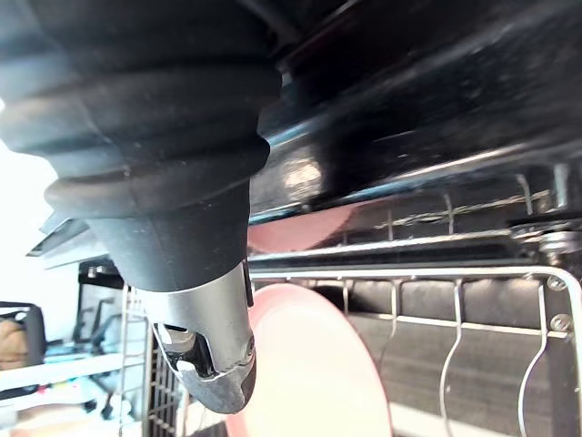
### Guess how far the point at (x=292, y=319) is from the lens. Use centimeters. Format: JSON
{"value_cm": 25.8}

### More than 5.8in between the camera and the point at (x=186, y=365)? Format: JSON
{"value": false}

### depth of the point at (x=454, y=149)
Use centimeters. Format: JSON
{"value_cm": 8.3}

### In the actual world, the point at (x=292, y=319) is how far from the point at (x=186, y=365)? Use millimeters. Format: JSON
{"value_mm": 176}

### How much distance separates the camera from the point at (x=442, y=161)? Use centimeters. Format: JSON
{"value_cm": 8.6}

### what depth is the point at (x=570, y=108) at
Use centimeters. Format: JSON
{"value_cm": 6.8}

